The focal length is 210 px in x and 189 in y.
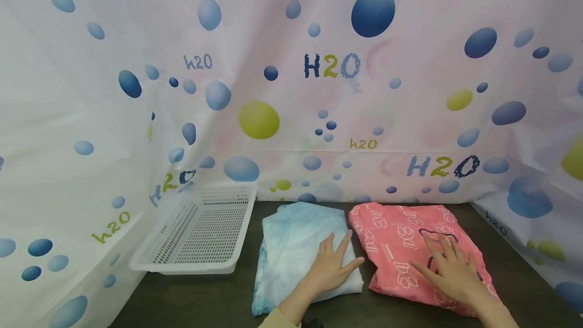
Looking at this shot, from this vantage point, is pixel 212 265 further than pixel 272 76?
No

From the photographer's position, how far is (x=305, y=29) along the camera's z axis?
0.484 m

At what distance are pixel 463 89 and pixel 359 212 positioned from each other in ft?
1.438

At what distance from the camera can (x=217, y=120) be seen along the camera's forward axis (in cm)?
65.0

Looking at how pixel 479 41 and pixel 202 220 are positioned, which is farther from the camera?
pixel 202 220

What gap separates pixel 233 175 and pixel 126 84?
40.3 cm

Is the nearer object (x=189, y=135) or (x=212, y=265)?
(x=212, y=265)

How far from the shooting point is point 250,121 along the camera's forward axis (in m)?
0.635

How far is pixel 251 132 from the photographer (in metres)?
0.654

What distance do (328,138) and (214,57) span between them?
36.9 cm

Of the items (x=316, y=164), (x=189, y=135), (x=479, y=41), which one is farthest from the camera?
(x=316, y=164)

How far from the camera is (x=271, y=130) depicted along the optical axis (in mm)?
644

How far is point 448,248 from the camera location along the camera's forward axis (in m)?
0.458

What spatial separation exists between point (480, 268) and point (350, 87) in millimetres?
559

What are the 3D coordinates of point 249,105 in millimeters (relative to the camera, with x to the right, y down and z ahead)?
(-121, -182, 608)

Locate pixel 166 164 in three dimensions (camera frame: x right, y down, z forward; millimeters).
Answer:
(-367, 1, 623)

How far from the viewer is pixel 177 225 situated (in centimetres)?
67.6

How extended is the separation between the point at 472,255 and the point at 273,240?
18.33 inches

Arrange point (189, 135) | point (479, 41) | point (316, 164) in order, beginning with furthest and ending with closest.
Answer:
point (316, 164) → point (189, 135) → point (479, 41)

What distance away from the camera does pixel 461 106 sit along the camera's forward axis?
0.539m

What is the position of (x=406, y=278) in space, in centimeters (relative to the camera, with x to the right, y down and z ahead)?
(25.7, 28.6, 48.3)

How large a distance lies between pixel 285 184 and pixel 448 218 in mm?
499

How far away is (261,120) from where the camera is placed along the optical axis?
628mm
